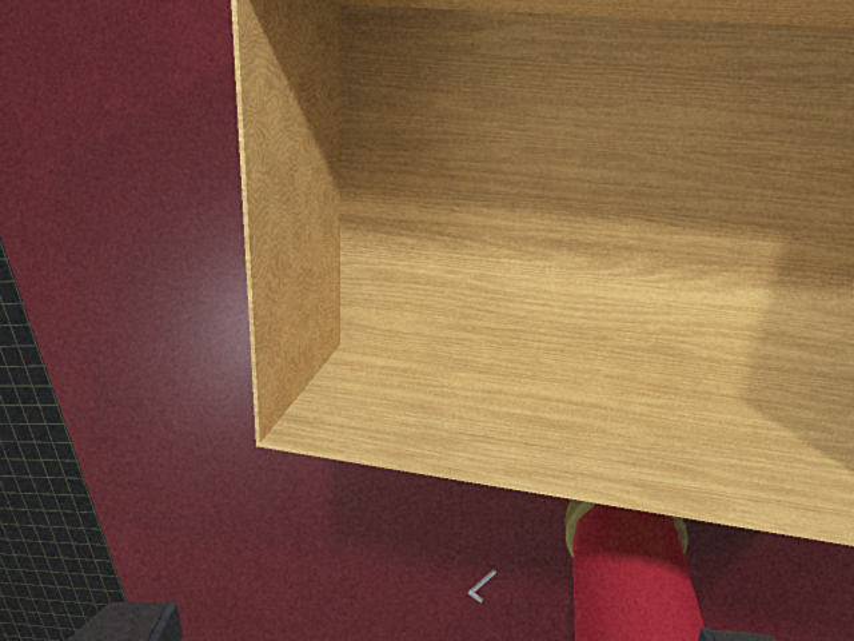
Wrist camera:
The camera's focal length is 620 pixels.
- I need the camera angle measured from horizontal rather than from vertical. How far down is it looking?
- About 66°.
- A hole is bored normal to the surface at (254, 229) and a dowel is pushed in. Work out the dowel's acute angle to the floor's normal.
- About 88°.
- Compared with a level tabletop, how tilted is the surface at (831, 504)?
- About 90°.
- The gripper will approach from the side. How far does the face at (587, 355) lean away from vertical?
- About 90°.
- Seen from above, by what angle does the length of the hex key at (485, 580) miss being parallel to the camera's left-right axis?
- About 54°.
